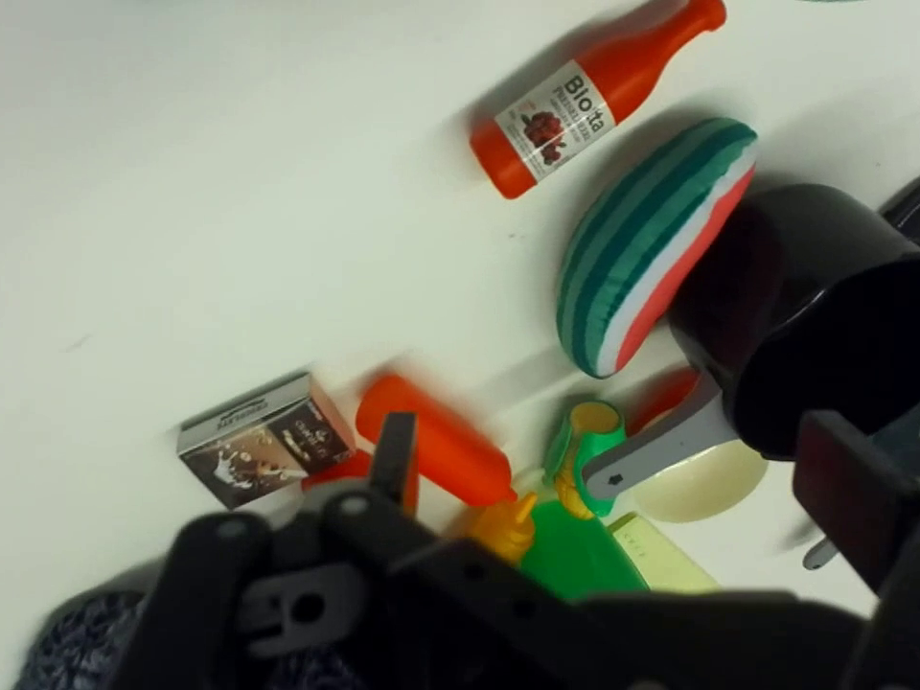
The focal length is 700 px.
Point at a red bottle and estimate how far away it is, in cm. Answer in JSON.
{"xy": [594, 92], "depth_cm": 27.0}
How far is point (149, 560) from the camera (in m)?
0.418
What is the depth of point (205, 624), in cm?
8.9
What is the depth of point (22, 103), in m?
0.265
